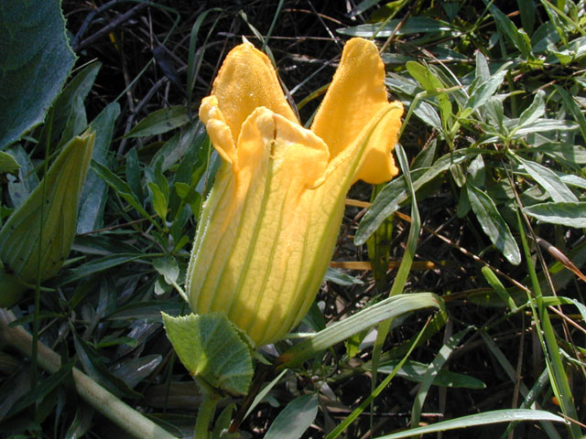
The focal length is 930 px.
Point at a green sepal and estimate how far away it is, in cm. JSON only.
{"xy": [212, 350], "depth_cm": 29.2}
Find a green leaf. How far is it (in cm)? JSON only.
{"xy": [357, 326], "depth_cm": 32.0}
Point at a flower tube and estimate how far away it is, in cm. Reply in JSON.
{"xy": [285, 187], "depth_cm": 29.0}
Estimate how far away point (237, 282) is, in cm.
29.9
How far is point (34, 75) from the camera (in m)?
0.37
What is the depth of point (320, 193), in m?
0.29
